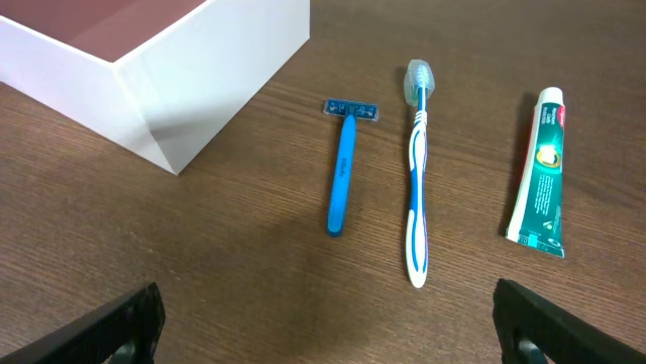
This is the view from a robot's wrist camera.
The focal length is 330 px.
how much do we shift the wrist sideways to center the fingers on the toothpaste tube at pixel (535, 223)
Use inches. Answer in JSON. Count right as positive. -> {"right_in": 5.4}
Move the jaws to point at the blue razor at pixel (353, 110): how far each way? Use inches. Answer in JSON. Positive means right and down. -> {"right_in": 1.0, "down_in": -0.5}
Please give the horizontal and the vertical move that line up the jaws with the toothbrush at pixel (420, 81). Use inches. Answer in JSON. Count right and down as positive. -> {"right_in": 3.1, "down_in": -1.4}
